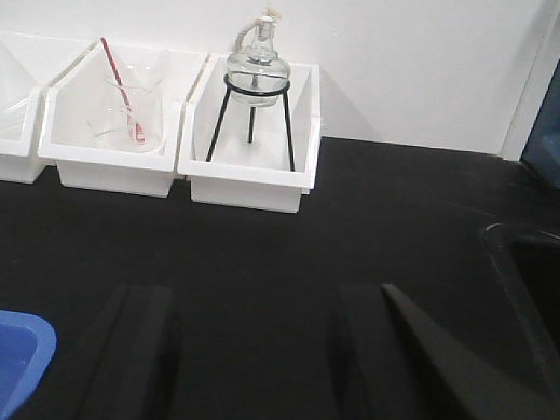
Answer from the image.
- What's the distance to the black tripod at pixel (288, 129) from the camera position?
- 651 mm
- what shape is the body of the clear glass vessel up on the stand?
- it's rounded and bulb-like, narrowing to a neck at the top.
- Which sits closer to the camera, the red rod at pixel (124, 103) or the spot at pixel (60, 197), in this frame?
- The spot at pixel (60, 197)
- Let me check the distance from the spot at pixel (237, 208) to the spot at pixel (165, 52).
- 267 mm
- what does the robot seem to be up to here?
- it looks like it's getting set to handle the lab-style glassware in front of it, though nothing is gripped yet.
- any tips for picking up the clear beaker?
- grip gently, it could break
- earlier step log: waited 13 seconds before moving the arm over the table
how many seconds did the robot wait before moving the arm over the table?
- it waited 13 seconds.
